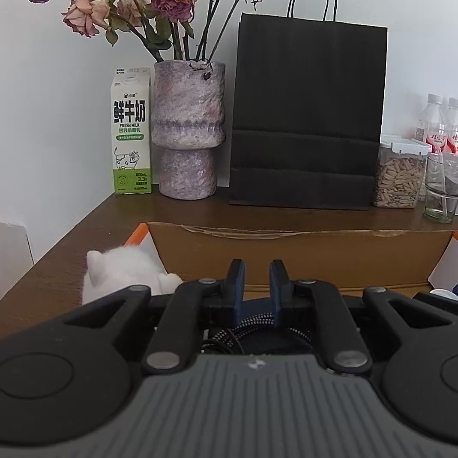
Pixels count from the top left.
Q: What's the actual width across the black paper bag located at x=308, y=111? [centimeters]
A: 25.2
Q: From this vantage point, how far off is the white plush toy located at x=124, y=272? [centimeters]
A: 14.6
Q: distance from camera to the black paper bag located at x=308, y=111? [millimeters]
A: 517
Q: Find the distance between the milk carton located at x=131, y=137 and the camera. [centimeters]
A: 54.0
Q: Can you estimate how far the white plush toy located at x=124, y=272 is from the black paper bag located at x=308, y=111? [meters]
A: 0.435
